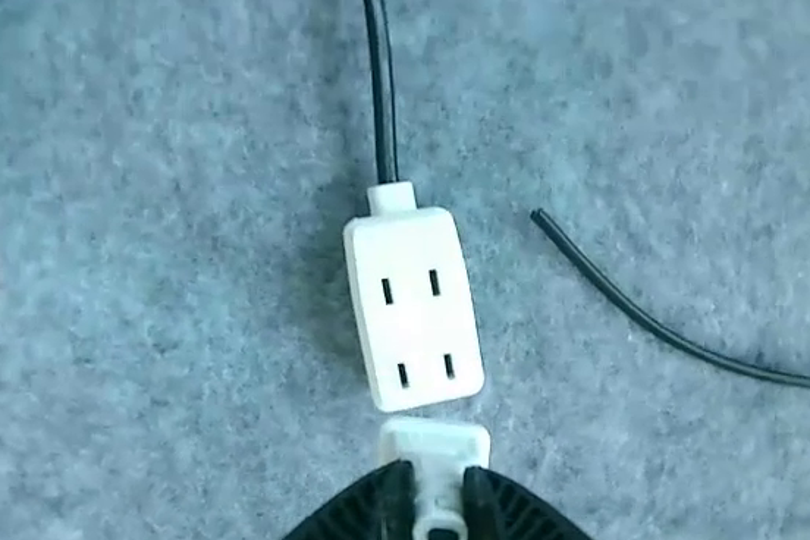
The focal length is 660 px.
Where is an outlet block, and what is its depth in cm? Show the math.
Pixel: (414, 307)
Endpoints: (389, 185), (432, 402)
Apparent span = √((432 - 389)² + (402 - 185)²) = 221 px
Actual span ≈ 5.5 cm
Depth = focal length × actual span / apparent span = 660 × 5.5 / 221 = 16.4 cm
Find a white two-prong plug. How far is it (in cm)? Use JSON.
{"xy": [432, 449], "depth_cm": 13.2}
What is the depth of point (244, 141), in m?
0.17
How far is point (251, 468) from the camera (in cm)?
18.2
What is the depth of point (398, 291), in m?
0.16
